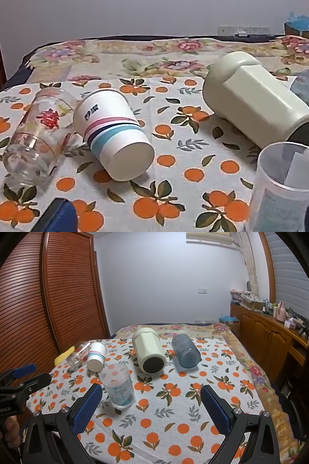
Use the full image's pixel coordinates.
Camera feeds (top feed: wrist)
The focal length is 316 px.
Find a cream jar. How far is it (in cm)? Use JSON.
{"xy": [260, 104], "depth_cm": 33.8}
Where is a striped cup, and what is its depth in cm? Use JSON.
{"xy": [113, 132], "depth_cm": 29.7}
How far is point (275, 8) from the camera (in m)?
2.331
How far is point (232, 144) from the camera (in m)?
0.381
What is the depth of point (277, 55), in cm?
144.2
